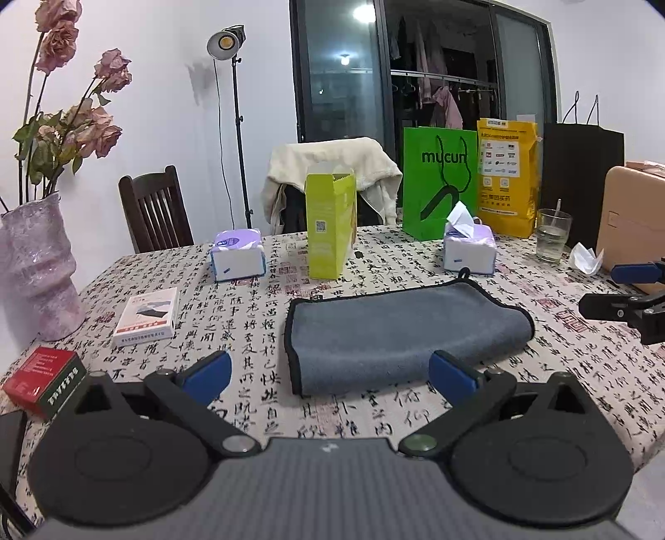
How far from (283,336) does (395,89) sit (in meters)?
3.06

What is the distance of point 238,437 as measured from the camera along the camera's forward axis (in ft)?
0.20

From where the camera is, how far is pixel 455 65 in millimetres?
2723

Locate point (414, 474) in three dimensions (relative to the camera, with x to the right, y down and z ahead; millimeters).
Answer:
(16, 37, 49)

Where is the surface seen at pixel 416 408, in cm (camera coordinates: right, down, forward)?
(8.2, 12.6, 27.0)

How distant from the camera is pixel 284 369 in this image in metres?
0.34

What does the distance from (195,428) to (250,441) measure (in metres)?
0.01

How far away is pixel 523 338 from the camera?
1.040 feet

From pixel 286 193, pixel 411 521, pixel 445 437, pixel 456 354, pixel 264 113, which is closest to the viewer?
pixel 411 521

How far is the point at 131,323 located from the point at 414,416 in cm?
40.6

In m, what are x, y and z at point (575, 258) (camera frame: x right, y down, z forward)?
(0.487, -0.036, 0.475)

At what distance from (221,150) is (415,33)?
2.63 m

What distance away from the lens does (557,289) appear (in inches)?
17.72

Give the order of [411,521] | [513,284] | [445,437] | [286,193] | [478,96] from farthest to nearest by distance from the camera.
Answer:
1. [478,96]
2. [286,193]
3. [513,284]
4. [445,437]
5. [411,521]

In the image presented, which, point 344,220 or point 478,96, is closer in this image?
point 344,220

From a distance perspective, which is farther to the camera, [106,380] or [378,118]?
[378,118]

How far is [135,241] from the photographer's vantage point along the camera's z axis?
2.936 ft

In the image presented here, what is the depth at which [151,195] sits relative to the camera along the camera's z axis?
966mm

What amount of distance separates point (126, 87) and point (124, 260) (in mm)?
615

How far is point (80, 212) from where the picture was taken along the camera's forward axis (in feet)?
1.91

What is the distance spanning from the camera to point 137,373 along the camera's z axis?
0.32 metres

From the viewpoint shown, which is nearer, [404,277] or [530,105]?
[404,277]

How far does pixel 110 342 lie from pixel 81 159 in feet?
0.95
